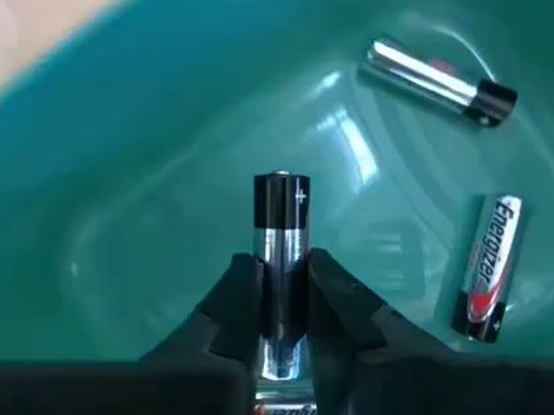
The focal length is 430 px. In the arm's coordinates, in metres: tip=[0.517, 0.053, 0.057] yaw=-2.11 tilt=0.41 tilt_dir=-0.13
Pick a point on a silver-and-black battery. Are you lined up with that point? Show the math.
Silver-and-black battery: pixel (281, 188)
Spot straight below the gripper: (265, 276)
Gap right in the image ≈ 0.004 m
Gap up in the image ≈ 0.022 m
Image right, in the arm's axes = (cos(yaw), sin(yaw)) = (cos(-2.11), sin(-2.11)) = (-0.513, -0.858)
Image up, in the arm's axes = (-sin(yaw), cos(yaw)) = (0.858, -0.513)
Move = gap right · image right + gap up · image up = 0.004 · (-0.513, -0.858) + 0.022 · (0.858, -0.513) = (0.017, -0.015) m
New position = tip + move = (0.517, 0.053) + (0.017, -0.015) = (0.534, 0.038) m
Length of the move = √(0.017² + (-0.015)²) = 0.023 m
Lined up (within 0.02 m)? 0.023 ≥ 0.02, so no
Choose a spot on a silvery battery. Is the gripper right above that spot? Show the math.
Silvery battery: pixel (486, 289)
Spot straight below the gripper: (265, 276)
Gap right in the image ≈ 0.071 m
Gap up in the image ≈ -0.009 m
Image right, in the arm's axes = (cos(yaw), sin(yaw)) = (cos(-2.11), sin(-2.11)) = (-0.513, -0.858)
Image up, in the arm's axes = (-sin(yaw), cos(yaw)) = (0.858, -0.513)
Move = gap right · image right + gap up · image up = 0.071 · (-0.513, -0.858) + (-0.009) · (0.858, -0.513) = (-0.044, -0.056) m
New position = tip + move = (0.517, 0.053) + (-0.044, -0.056) = (0.473, -0.003) m
Length of the move = √((-0.044)² + (-0.056)²) = 0.071 m
Lined up (within 0.02 m)? 0.071 ≥ 0.02, so no
